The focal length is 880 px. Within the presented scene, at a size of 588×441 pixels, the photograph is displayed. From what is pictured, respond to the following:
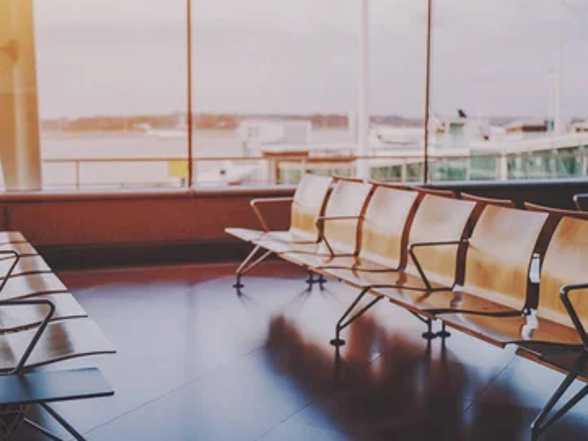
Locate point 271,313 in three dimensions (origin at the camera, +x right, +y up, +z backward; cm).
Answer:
(-15, -62, -592)

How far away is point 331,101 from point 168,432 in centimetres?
824

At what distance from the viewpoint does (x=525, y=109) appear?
1077cm

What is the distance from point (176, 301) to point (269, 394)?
228 cm

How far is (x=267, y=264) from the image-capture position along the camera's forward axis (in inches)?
312

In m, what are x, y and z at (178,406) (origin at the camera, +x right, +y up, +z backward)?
(-0.52, -0.84, -3.96)

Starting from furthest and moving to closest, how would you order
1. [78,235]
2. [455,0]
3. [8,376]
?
[455,0] → [78,235] → [8,376]

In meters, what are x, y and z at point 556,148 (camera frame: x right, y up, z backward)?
(3.05, 0.83, -10.38)

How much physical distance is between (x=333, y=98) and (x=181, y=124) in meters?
3.56

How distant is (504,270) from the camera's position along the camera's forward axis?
4.31 metres

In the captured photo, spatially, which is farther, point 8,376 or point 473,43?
point 473,43

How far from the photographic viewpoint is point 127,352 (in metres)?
4.88

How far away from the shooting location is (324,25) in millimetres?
10204

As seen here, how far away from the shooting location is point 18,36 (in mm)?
7975

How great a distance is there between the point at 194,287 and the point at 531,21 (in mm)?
5720

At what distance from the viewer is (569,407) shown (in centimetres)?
346

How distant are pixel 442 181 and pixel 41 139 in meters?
4.20

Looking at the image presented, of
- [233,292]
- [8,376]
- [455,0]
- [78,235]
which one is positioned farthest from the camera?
[455,0]

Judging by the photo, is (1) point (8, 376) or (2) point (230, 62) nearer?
(1) point (8, 376)

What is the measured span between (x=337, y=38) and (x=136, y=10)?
3.05 m

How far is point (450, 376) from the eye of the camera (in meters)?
4.45

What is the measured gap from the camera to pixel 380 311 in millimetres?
5954

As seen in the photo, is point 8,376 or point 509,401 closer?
point 8,376
